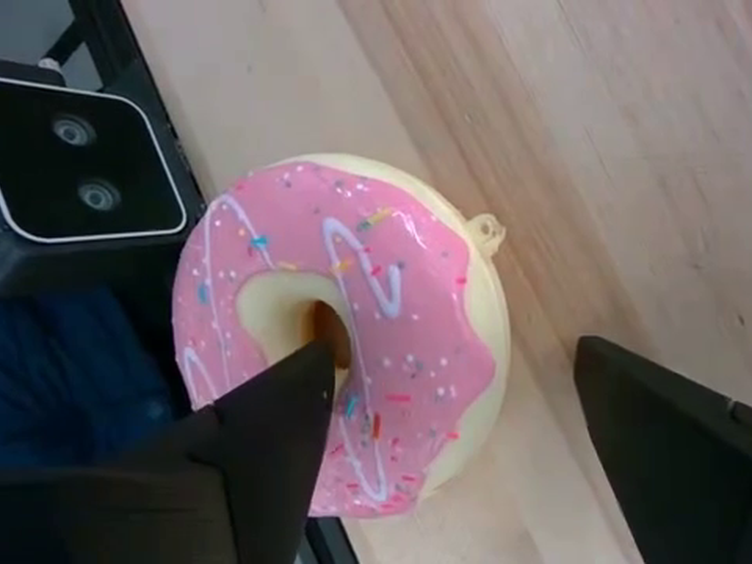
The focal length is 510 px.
the pink-frosted donut at (345, 376) left-right offset (metres; count left as positive) ... 0.026
